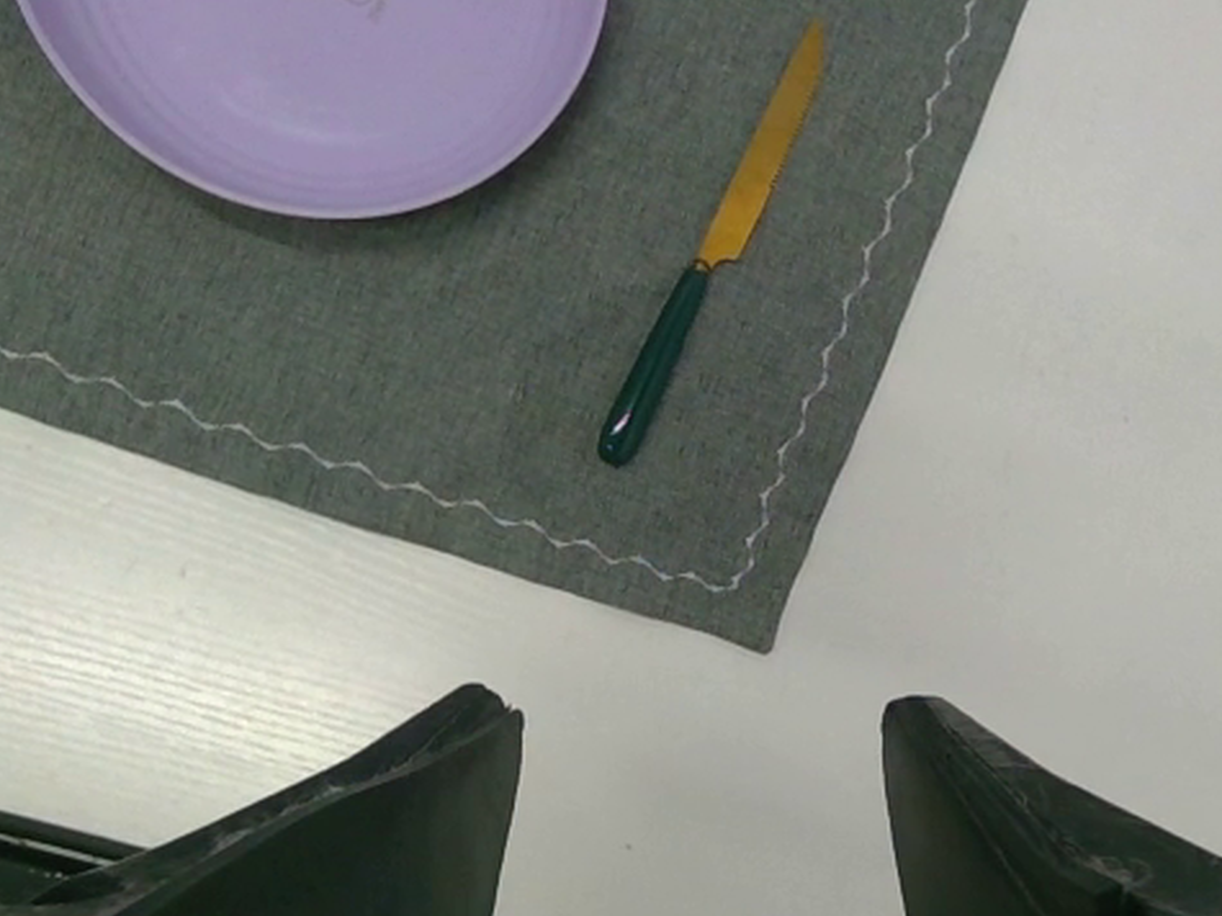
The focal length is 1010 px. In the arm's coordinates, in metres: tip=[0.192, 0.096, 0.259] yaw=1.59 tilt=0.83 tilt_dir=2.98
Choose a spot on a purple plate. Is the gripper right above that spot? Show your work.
Purple plate: pixel (304, 93)
Spot straight below the gripper: (580, 591)
Gap right in the image ≈ -0.100 m
Gap up in the image ≈ 0.181 m
Image right, in the arm's axes = (cos(yaw), sin(yaw)) = (cos(1.59), sin(1.59)) = (-0.019, 1.000)
Image up, in the arm's axes = (-sin(yaw), cos(yaw)) = (-1.000, -0.019)
Move = gap right × image right + gap up × image up = -0.100 × (-0.019, 1.000) + 0.181 × (-1.000, -0.019) = (-0.179, -0.103) m
Goal = tip + move = (0.192, 0.096) + (-0.179, -0.103) = (0.013, -0.007) m
Length of the move = √((-0.179)² + (-0.103)²) = 0.207 m
Lined up (within 0.02 m)? 0.207 ≥ 0.02, so no
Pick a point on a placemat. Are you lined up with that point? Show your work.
Placemat: pixel (407, 376)
Spot straight below the gripper: (580, 591)
Gap right in the image ≈ -0.064 m
Gap up in the image ≈ 0.081 m
Image right, in the arm's axes = (cos(yaw), sin(yaw)) = (cos(1.59), sin(1.59)) = (-0.019, 1.000)
Image up, in the arm's axes = (-sin(yaw), cos(yaw)) = (-1.000, -0.019)
Move = gap right × image right + gap up × image up = -0.064 × (-0.019, 1.000) + 0.081 × (-1.000, -0.019) = (-0.080, -0.066) m
Goal = tip + move = (0.192, 0.096) + (-0.080, -0.066) = (0.112, 0.030) m
Length of the move = √((-0.080)² + (-0.066)²) = 0.104 m
Lined up (within 0.02 m)? 0.104 ≥ 0.02, so no
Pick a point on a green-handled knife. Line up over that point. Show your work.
Green-handled knife: pixel (739, 209)
Spot straight below the gripper: (580, 591)
Gap right in the image ≈ 0.063 m
Gap up in the image ≈ 0.150 m
Image right, in the arm's axes = (cos(yaw), sin(yaw)) = (cos(1.59), sin(1.59)) = (-0.019, 1.000)
Image up, in the arm's axes = (-sin(yaw), cos(yaw)) = (-1.000, -0.019)
Move = gap right × image right + gap up × image up = 0.063 × (-0.019, 1.000) + 0.150 × (-1.000, -0.019) = (-0.151, 0.060) m
Goal = tip + move = (0.192, 0.096) + (-0.151, 0.060) = (0.041, 0.156) m
Length of the move = √((-0.151)² + 0.060²) = 0.162 m
Already lined up (within 0.02 m)? 0.162 ≥ 0.02, so no
